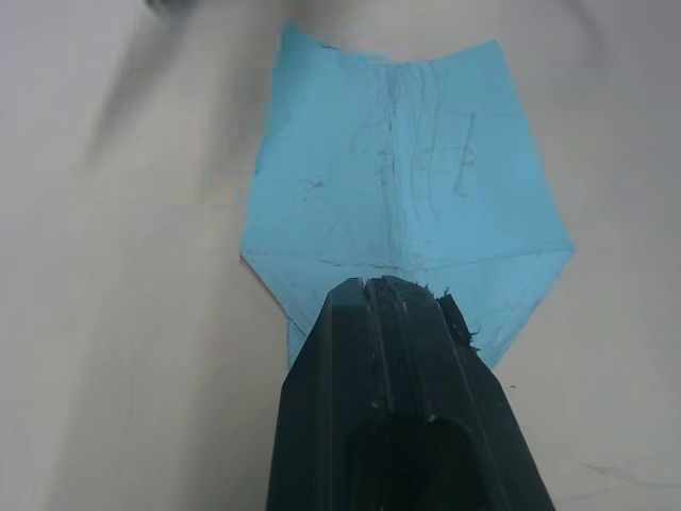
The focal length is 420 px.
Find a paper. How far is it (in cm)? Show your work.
Pixel: (398, 169)
Endpoints: (250, 192), (558, 216)
Apparent size = sqrt((558 - 250)**2 + (216 - 192)**2) = 309 px
True size ~ 8.4 cm
Distance from the camera = focal length * true size / apparent size = 420 * 8.4 / 309 = 11.4 cm
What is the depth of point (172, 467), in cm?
9.1
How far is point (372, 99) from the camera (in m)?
0.126
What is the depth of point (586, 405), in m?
0.090
